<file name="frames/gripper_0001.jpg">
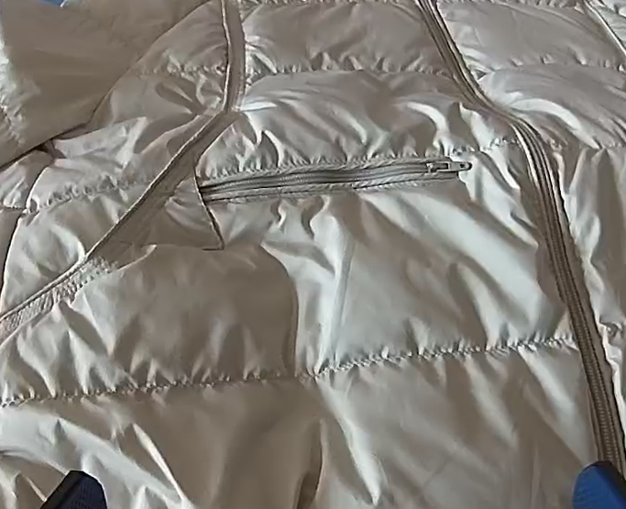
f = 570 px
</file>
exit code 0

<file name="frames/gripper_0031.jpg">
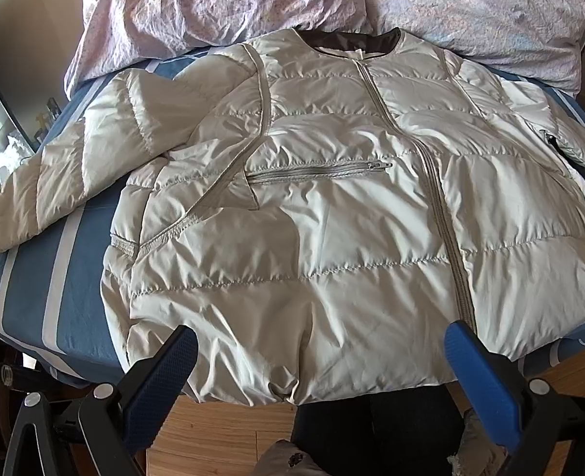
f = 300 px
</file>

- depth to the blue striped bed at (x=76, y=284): 25.8 cm
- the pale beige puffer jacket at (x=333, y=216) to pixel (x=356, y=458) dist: 34.5 cm
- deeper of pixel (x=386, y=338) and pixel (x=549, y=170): pixel (x=549, y=170)
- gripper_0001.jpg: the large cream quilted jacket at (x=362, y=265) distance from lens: 23.0 cm
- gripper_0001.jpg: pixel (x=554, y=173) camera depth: 25.5 cm
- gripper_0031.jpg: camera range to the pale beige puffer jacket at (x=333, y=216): 22.6 cm
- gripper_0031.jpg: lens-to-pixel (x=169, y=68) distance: 45.2 cm
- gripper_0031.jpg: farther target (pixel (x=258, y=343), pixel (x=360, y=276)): pixel (x=360, y=276)
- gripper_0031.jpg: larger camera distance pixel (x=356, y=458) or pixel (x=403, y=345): pixel (x=356, y=458)
